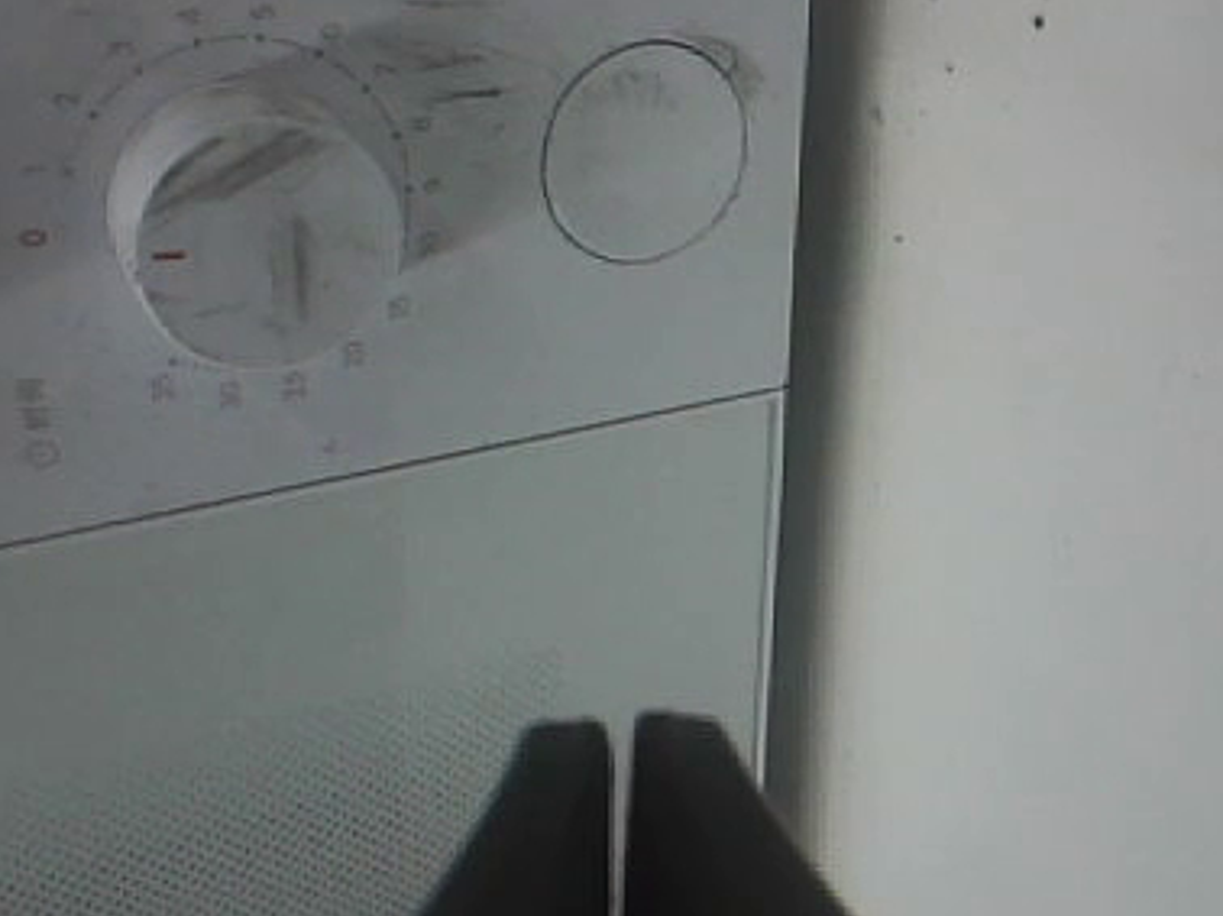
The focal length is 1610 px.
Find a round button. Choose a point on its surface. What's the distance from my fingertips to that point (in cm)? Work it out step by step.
Where the fingertips would meet: at (609, 839), depth ~ 12.0 cm
Round button: at (648, 127), depth ~ 25.2 cm
Ahead = object depth - fingertip depth = 25.2 - 12.0 = 13.2 cm
Right of the fingertips ~ 0.6 cm
Down from the fingertips ~ -7.7 cm
Distance = sqrt(ahead**2 + right**2 + down**2) = sqrt(13.2**2 + 0.6**2 + (-7.7)**2) = 15.3 cm
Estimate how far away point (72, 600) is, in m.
0.244
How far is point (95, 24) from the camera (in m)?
0.212
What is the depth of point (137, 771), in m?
0.261
